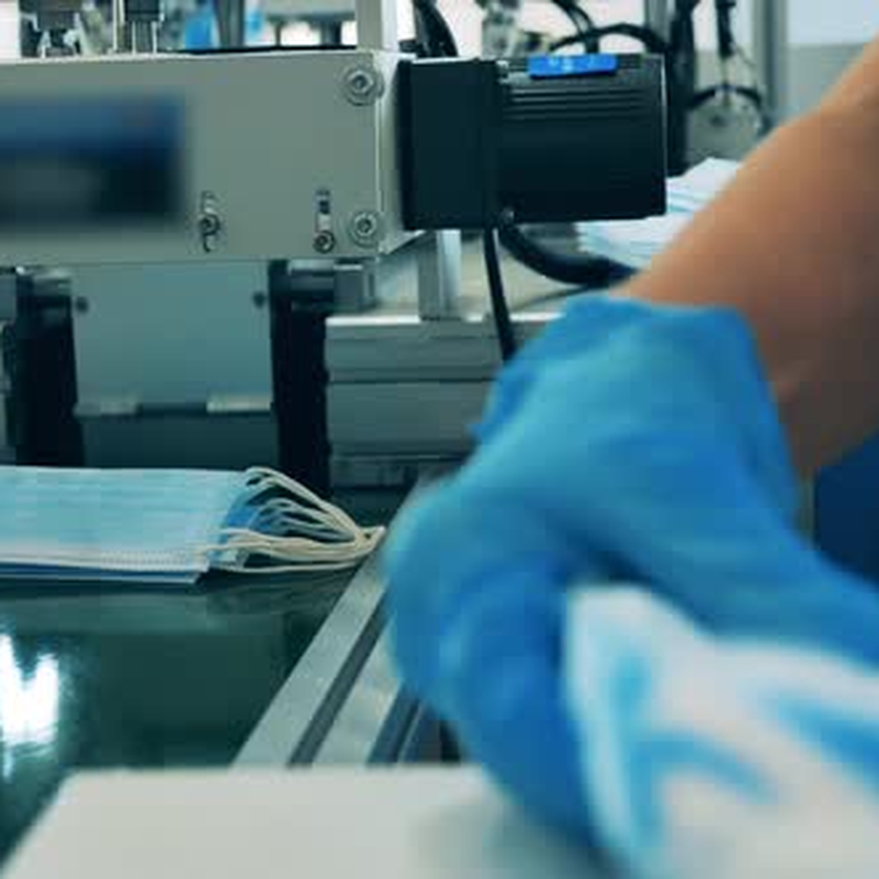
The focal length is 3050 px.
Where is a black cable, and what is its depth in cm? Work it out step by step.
Location: (499, 297)
Endpoints: (488, 231), (509, 358)
Apparent span = sqrt((509 - 488)^2 + (358 - 231)^2) = 129 px
True span ≈ 6.6 cm
Distance from the camera = focal length * true span / apparent span = 3050 * 6.6 / 129 = 156.0 cm
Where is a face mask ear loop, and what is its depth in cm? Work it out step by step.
Location: (295, 530)
Endpoints: (202, 549), (382, 536)
Apparent span = sqrt((382 - 202)^2 + (549 - 536)^2) = 180 px
True span ≈ 8.5 cm
Distance from the camera = focal length * true span / apparent span = 3050 * 8.5 / 180 = 144.0 cm
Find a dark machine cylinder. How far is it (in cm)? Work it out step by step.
Location: (530, 141)
Endpoints: (403, 146), (665, 133)
Apparent span = sqrt((665 - 403)^2 + (146 - 133)^2) = 262 px
True span ≈ 12.8 cm
Distance from the camera = focal length * true span / apparent span = 3050 * 12.8 / 262 = 149.0 cm
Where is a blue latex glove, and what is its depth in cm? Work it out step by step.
Location: (610, 507)
Endpoints: (430, 702), (763, 385)
Apparent span = sqrt((763 - 430)^2 + (702 - 385)^2) = 460 px
True span ≈ 13.4 cm
Distance from the camera = focal length * true span / apparent span = 3050 * 13.4 / 460 = 88.8 cm
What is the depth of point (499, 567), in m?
0.878
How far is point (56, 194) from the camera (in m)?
1.338
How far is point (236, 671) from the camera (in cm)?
127.0
